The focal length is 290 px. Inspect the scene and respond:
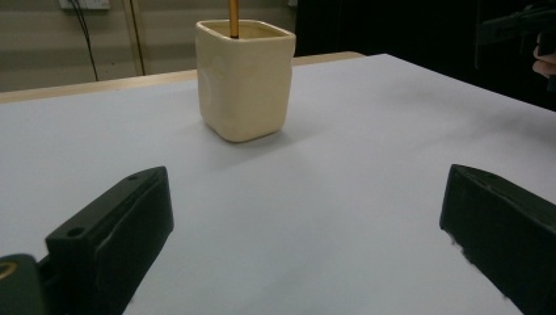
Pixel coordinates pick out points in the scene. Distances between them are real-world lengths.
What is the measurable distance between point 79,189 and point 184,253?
0.380 ft

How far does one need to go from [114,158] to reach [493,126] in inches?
19.62

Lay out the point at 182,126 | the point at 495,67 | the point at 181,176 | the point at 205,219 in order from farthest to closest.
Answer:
the point at 495,67 → the point at 182,126 → the point at 181,176 → the point at 205,219

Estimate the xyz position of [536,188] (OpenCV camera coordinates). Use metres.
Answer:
(0.274, 0.033, 0.300)

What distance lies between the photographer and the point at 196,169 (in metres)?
0.271

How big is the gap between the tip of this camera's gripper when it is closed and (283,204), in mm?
136

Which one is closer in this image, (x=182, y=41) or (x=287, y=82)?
(x=287, y=82)

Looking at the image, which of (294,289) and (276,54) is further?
(276,54)

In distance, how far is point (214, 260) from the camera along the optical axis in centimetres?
19.4

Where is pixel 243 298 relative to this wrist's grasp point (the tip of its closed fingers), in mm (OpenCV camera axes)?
(-31, 79, 61)

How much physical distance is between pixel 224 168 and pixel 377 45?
49.64 inches

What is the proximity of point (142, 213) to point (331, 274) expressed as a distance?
155 millimetres

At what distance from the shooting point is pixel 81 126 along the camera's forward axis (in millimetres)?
312

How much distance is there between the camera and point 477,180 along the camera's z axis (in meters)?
0.072

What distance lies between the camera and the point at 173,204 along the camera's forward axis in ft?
0.764

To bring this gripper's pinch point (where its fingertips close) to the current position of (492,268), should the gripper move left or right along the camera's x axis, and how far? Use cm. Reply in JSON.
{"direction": "right", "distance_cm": 4.2}

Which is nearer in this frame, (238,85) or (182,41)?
(238,85)

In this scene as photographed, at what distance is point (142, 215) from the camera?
0.072 m

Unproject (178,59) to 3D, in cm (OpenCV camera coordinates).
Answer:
(-52.6, -51.5, 149.6)

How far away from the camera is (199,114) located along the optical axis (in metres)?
0.358

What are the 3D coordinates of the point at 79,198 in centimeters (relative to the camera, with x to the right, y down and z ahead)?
(-16.1, 3.3, 22.8)

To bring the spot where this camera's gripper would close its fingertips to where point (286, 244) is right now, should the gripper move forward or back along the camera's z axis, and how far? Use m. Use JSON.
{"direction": "forward", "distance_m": 0.097}

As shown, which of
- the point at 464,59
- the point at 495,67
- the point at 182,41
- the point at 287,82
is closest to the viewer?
the point at 287,82

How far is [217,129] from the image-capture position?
308 mm

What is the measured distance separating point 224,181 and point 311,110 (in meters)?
0.190

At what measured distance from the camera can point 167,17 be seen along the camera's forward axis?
4.461 feet

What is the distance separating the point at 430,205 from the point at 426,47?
106.2 centimetres
